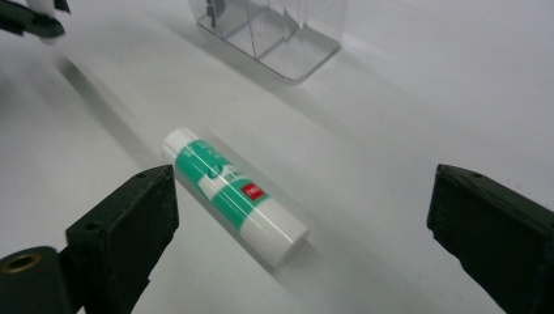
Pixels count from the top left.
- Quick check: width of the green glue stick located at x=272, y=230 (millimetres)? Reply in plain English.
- The green glue stick located at x=272, y=230 is approximately 22 millimetres in width.
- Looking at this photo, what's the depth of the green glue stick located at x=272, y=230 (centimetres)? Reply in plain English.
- The green glue stick located at x=272, y=230 appears at a camera distance of 13.4 centimetres.
